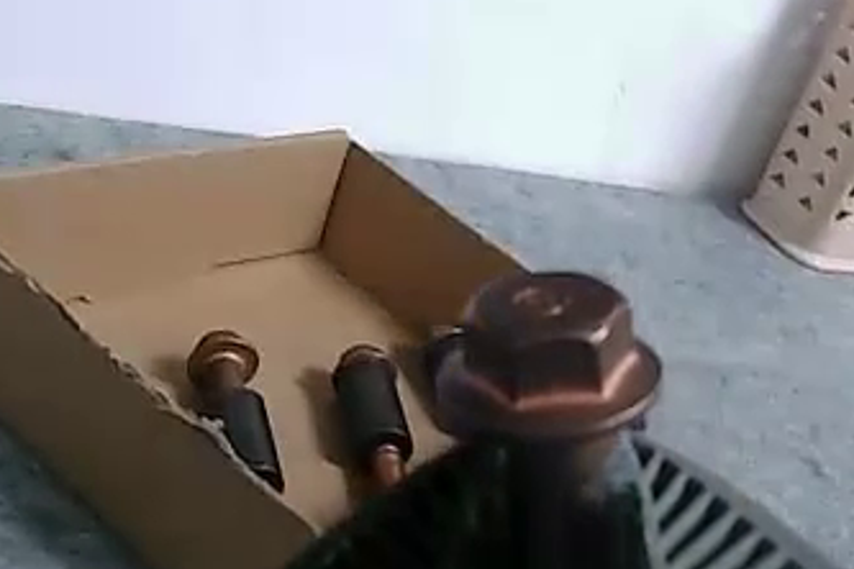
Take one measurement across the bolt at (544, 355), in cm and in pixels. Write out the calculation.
True size ≈ 1.6 cm
Edge pixels: (544, 272), (544, 442)
Size in pixels = 442 − 272 = 170 px
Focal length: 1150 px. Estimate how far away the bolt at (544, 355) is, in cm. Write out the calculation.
Depth = focal length × true size ÷ size in pixels = 1150 × 1.6 ÷ 170 = 10.8 cm
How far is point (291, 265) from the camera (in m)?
0.428
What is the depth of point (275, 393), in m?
0.362
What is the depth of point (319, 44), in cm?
50.1
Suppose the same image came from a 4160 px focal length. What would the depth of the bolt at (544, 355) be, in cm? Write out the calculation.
Depth = focal length × true size ÷ size in pixels = 4160 × 1.6 ÷ 170 = 39.2 cm
